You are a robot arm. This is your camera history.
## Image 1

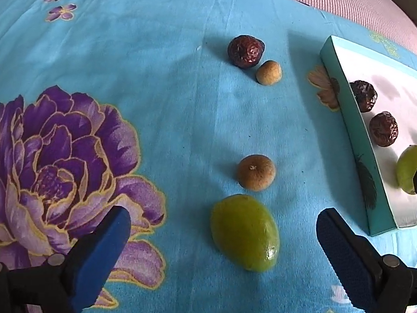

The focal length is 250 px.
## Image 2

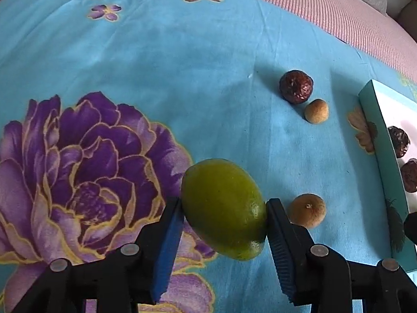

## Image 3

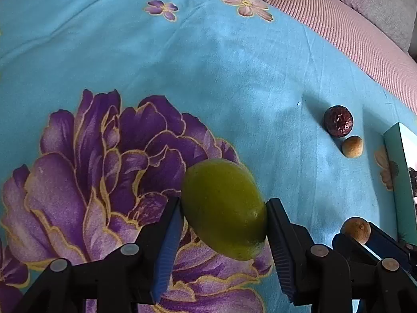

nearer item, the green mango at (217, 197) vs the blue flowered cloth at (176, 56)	The green mango
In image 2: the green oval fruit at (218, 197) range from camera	10.1 centimeters
